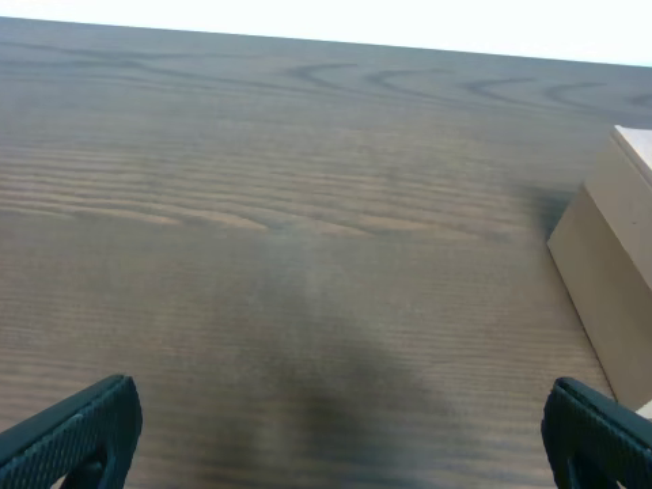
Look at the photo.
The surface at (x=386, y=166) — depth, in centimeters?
Its depth is about 39 centimeters.
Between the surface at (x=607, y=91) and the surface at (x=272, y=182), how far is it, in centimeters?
It's about 43 centimeters.
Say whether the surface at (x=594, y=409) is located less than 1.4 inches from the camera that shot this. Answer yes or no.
No
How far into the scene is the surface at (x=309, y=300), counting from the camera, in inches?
Roughly 11 inches.
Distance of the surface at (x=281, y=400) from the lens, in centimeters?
Maybe 23 centimeters.
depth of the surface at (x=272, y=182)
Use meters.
About 0.36 meters.
